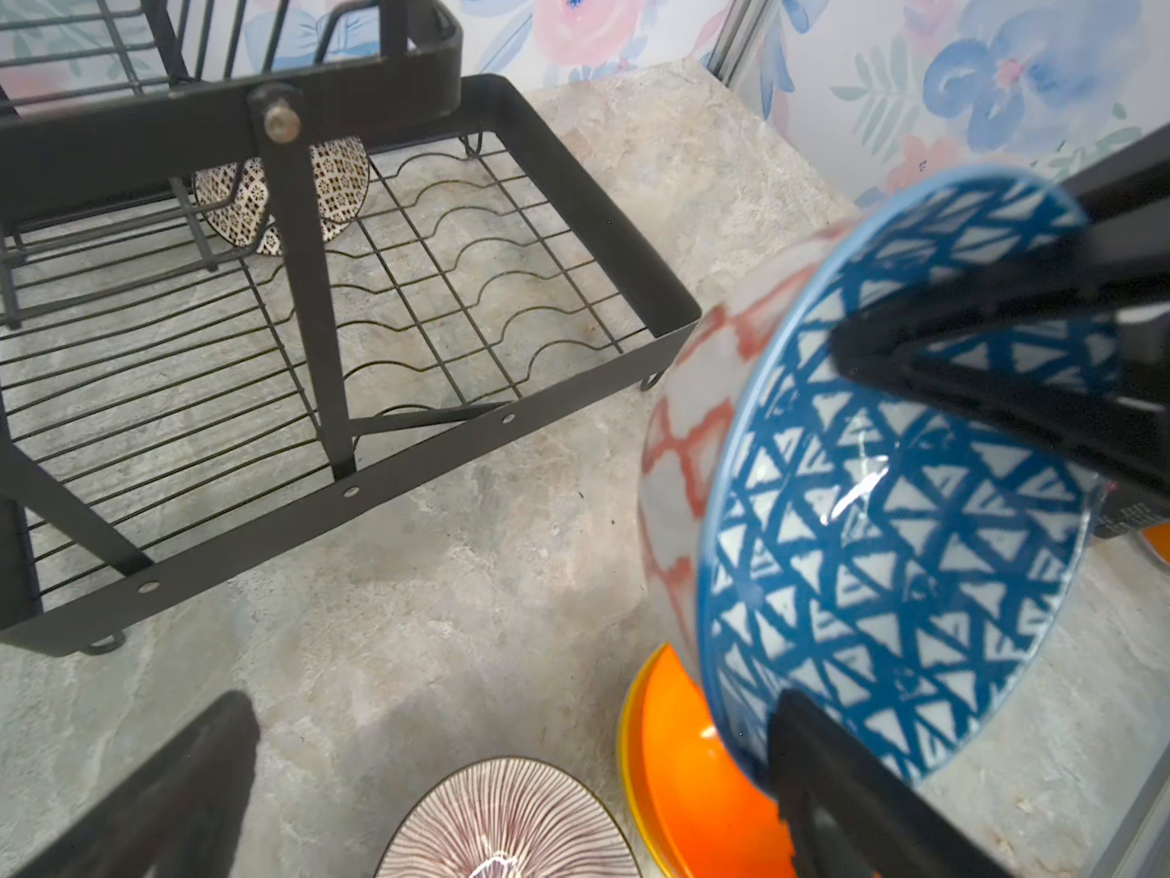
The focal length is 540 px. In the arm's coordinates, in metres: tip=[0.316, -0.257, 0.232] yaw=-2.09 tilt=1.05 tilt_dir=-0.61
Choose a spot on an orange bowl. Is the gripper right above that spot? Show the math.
Orange bowl: pixel (708, 823)
Spot straight below the gripper: (444, 764)
Error right in the image ≈ 0.117 m
Error up in the image ≈ -0.023 m
Image right, in the arm's axes = (cos(yaw), sin(yaw)) = (cos(-2.09), sin(-2.09)) = (-0.496, -0.868)
Image up, in the arm's axes = (-sin(yaw), cos(yaw)) = (0.868, -0.496)
Move = error right · image right + error up · image up = 0.117 · (-0.496, -0.868) + (-0.023) · (0.868, -0.496) = (-0.078, -0.090) m
New position = tip + move = (0.316, -0.257) + (-0.078, -0.090) = (0.238, -0.347) m
Length of the move = √((-0.078)² + (-0.090)²) = 0.119 m
Lined up (within 0.02 m)? 0.119 ≥ 0.02, so no
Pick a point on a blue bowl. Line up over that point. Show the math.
Blue bowl: pixel (894, 533)
Spot straight below the gripper: (444, 764)
Error right in the image ≈ 0.106 m
Error up in the image ≈ 0.042 m
Image right, in the arm's axes = (cos(yaw), sin(yaw)) = (cos(-2.09), sin(-2.09)) = (-0.496, -0.868)
Image up, in the arm's axes = (-sin(yaw), cos(yaw)) = (0.868, -0.496)
Move = error right · image right + error up · image up = 0.106 · (-0.496, -0.868) + 0.042 · (0.868, -0.496) = (-0.016, -0.113) m
New position = tip + move = (0.316, -0.257) + (-0.016, -0.113) = (0.300, -0.370) m
Length of the move = √((-0.016)² + (-0.113)²) = 0.114 m
Lined up before the move (within 0.02 m)? 0.114 ≥ 0.02, so no
